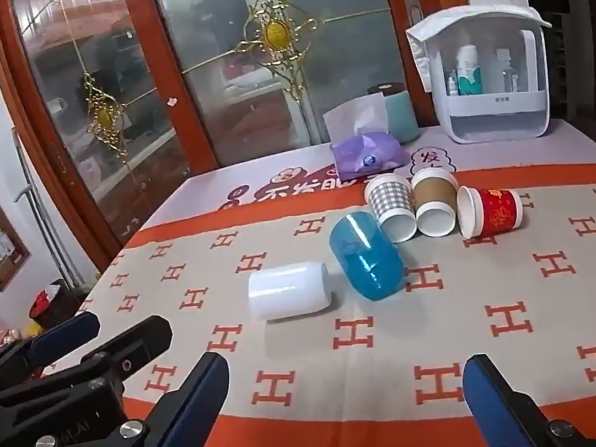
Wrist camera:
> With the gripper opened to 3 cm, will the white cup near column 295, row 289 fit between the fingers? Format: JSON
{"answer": false}
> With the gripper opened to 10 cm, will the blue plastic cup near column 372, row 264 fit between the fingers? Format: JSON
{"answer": true}
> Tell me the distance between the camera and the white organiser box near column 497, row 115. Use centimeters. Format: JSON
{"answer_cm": 61.5}
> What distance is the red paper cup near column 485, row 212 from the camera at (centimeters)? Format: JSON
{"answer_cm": 41.0}
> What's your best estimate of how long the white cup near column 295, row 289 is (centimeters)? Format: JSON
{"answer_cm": 9.9}
